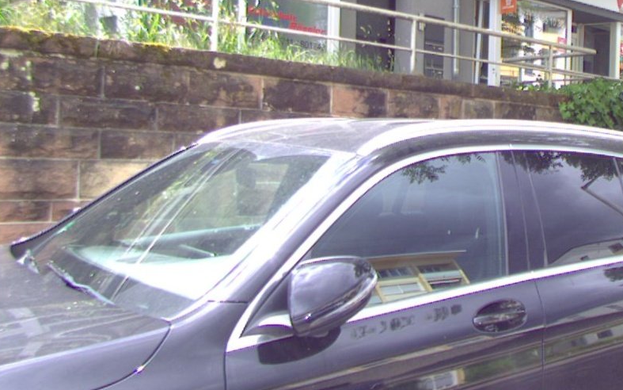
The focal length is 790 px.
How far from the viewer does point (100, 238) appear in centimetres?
317

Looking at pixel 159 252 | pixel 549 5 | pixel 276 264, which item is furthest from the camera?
pixel 549 5

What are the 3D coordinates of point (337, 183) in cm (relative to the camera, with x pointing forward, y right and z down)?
(227, 8, -3)

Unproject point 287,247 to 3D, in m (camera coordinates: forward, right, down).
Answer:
(3.76, -0.10, 0.24)

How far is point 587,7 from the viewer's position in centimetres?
1269

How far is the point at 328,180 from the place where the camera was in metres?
2.29

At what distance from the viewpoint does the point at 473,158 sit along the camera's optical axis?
102 inches

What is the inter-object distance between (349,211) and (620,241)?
1468 mm

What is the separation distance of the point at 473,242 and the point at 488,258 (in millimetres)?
105

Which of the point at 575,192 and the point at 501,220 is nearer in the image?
the point at 501,220

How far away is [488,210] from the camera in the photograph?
2650 millimetres

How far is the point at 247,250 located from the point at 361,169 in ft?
4.65

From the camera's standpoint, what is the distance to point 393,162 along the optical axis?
2334mm

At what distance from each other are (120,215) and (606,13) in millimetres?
11802

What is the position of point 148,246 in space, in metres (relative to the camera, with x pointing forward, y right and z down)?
(3.36, -0.65, 0.20)

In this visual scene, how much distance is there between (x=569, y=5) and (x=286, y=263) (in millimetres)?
10407

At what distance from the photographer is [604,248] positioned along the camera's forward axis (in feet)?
10.8

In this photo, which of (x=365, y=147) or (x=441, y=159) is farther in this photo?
(x=441, y=159)

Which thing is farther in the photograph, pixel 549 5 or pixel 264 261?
pixel 549 5

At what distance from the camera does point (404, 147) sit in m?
2.24

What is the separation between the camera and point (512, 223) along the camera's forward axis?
2486 mm

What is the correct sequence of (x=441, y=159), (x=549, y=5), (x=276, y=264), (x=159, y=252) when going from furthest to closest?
(x=549, y=5)
(x=276, y=264)
(x=159, y=252)
(x=441, y=159)

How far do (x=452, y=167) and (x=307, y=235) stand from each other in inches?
47.4
